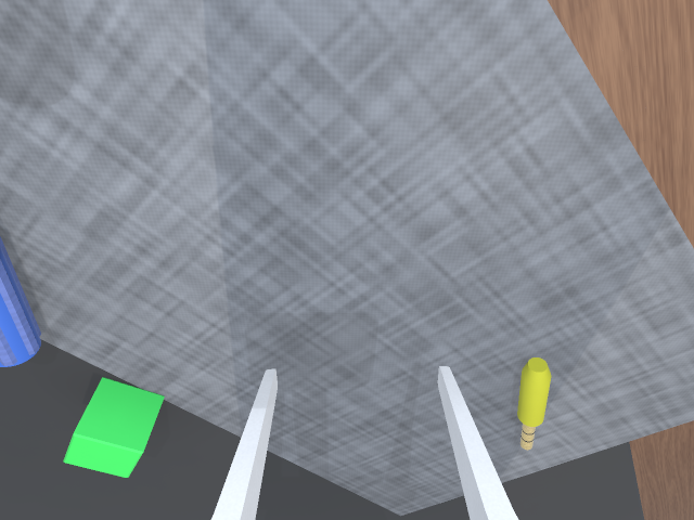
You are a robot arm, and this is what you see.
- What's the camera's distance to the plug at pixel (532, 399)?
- Close to 8.3 in.
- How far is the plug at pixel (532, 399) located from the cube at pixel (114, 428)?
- Somewhere around 7.7 in.
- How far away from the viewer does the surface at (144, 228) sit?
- 6.6 in, roughly.
